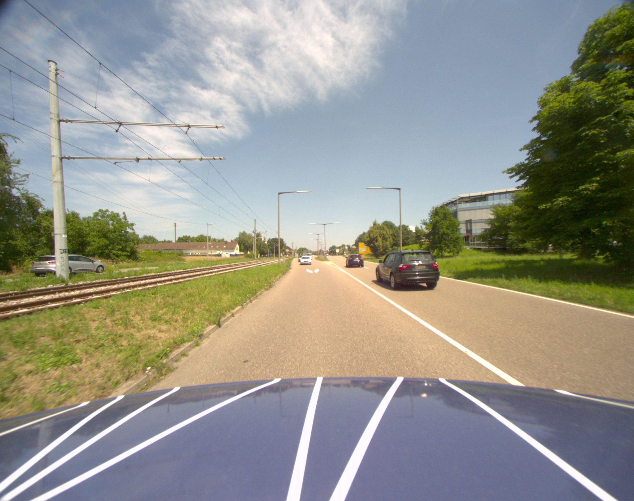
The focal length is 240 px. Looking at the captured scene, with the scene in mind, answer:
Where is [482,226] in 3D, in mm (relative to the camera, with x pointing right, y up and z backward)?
(41400, 6029, -59136)

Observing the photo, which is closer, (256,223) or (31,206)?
(31,206)

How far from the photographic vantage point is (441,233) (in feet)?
134

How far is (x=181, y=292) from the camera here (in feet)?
23.3

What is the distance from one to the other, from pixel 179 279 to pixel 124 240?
33.7 meters

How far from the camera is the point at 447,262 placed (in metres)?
8.36

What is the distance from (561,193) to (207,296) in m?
14.3

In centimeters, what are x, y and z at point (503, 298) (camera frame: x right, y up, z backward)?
(638, -164, -801)

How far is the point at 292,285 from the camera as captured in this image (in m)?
13.7

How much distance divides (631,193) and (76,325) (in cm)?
1525

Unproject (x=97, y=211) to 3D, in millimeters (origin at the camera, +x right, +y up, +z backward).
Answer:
(-31837, 5577, -35254)

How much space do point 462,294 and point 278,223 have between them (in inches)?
832

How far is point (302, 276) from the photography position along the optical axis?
19.4 m

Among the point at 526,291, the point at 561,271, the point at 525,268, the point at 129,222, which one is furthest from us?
the point at 129,222

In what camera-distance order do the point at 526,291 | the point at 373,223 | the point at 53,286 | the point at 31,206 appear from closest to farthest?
the point at 526,291 < the point at 53,286 < the point at 31,206 < the point at 373,223

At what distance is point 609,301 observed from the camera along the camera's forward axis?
6.61m

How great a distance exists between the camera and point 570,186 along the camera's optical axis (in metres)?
9.79

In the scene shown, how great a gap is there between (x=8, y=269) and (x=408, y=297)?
85.8 ft

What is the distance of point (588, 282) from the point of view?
31.3 feet

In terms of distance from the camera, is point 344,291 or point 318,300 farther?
point 344,291

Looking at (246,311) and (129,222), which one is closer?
(246,311)

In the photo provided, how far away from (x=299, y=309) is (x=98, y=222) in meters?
40.2

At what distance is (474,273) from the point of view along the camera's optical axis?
48.0ft
